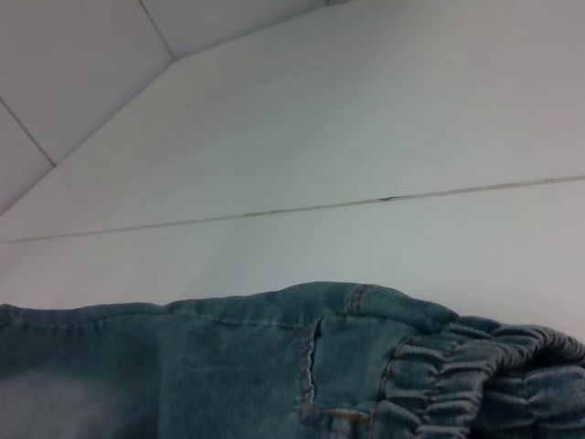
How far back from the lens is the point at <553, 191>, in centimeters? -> It's roughly 36.1 centimeters from the lens.
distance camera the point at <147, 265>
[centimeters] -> The camera is 53.4 centimeters from the point at <147, 265>.
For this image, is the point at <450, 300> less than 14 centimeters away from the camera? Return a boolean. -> false
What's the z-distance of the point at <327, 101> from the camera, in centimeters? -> It's about 65.1 centimeters away.
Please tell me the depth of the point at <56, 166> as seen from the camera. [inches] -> I'd estimate 38.0 inches.
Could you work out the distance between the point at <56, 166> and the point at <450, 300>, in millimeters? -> It comes to 825 millimeters.
